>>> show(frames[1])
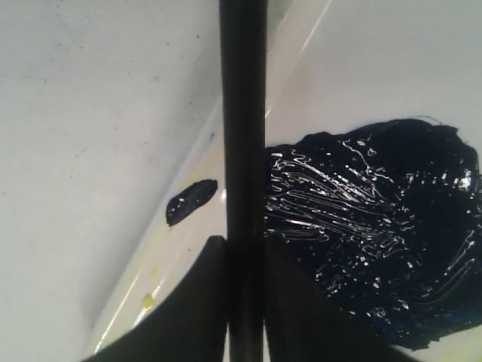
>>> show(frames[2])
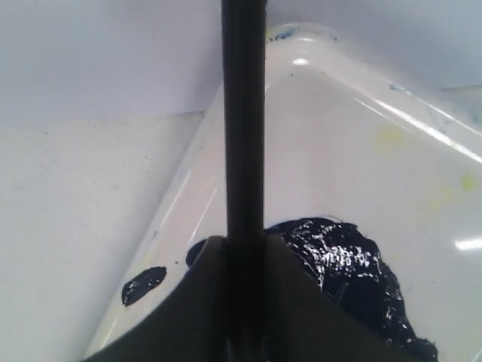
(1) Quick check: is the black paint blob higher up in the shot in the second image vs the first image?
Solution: no
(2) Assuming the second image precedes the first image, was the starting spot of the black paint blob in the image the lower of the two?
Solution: yes
